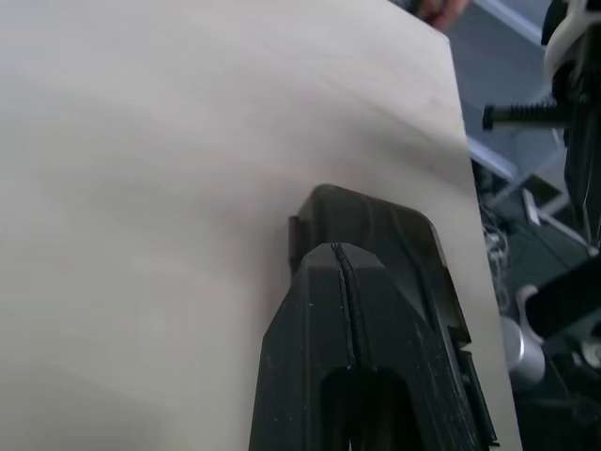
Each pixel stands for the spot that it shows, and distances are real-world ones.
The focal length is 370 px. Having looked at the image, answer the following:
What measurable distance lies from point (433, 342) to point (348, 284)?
1.8 cm

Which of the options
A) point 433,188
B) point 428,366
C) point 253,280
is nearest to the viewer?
point 428,366

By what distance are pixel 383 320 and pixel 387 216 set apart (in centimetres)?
13.2

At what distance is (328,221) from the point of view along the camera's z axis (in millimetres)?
167

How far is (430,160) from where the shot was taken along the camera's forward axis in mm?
298

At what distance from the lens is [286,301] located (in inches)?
2.86

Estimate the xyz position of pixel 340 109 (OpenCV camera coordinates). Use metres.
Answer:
(0.031, -0.092, 0.287)

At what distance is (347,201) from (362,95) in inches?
6.63

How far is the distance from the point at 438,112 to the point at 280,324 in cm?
34.3

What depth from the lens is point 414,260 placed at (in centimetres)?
17.7

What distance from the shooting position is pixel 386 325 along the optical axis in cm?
6.3

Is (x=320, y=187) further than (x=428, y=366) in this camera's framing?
Yes

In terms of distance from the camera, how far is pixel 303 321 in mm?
63

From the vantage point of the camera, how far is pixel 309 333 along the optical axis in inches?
2.38

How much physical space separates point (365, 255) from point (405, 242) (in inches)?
4.18

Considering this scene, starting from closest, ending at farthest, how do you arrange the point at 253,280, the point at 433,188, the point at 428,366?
the point at 428,366, the point at 253,280, the point at 433,188

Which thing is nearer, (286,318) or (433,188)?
(286,318)

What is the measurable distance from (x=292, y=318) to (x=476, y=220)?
0.250 metres

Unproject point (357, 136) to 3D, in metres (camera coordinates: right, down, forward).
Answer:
(0.042, -0.067, 0.273)

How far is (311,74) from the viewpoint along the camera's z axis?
11.87 inches

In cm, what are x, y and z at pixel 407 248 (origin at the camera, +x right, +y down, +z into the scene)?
(5.2, 1.0, 18.0)

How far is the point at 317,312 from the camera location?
0.210ft

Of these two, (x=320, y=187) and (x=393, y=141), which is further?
(x=393, y=141)
